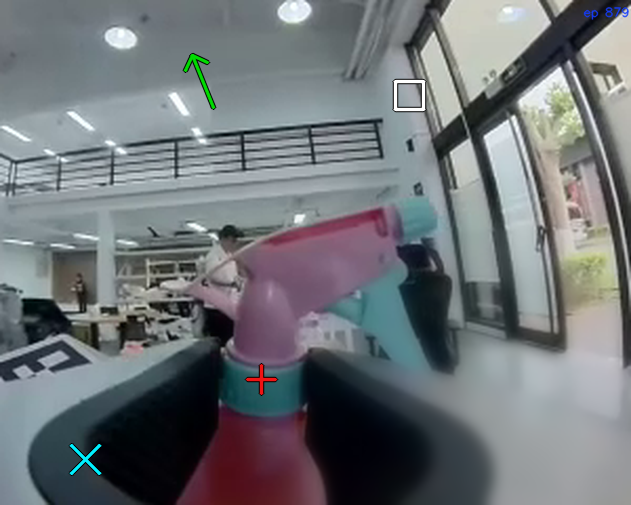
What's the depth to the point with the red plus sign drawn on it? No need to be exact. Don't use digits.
nine centimetres
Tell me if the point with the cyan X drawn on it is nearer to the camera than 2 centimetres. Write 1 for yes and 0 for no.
0
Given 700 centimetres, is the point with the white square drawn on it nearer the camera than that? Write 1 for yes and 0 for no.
1
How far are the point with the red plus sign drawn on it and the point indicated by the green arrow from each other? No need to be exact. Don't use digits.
five hundred fifty centimetres
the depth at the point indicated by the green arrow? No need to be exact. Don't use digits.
four hundred eighteen centimetres
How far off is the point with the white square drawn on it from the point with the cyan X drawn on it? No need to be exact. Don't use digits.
four hundred seventy-seven centimetres
